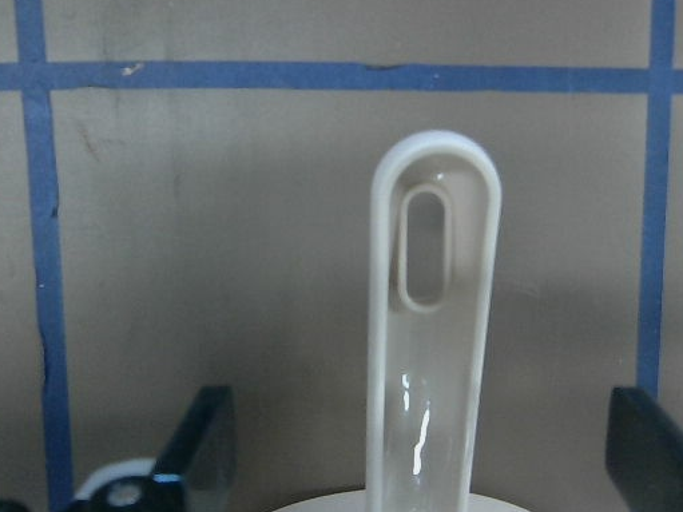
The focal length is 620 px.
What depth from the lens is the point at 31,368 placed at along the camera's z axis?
9.42 inches

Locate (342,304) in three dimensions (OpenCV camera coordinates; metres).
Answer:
(0.001, 0.019, 0.239)

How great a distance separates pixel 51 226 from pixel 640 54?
23.4 centimetres

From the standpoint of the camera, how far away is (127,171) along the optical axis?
0.768 ft

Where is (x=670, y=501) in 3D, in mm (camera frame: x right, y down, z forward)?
(60, 45, 111)

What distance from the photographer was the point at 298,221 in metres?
0.237

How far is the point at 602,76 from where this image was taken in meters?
0.234

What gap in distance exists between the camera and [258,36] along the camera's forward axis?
0.757 ft

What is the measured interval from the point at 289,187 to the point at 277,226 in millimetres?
15

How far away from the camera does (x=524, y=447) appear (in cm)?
24.5

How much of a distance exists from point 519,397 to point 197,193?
14.9cm

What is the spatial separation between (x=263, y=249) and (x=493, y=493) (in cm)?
13.4

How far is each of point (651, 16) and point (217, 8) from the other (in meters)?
0.165

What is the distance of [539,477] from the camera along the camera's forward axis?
0.246m

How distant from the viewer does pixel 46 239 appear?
23.6 cm

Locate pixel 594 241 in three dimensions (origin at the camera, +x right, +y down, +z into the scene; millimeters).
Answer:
(100, -6, 239)

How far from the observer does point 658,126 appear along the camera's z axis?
0.775ft

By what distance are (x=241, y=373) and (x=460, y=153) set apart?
120 millimetres
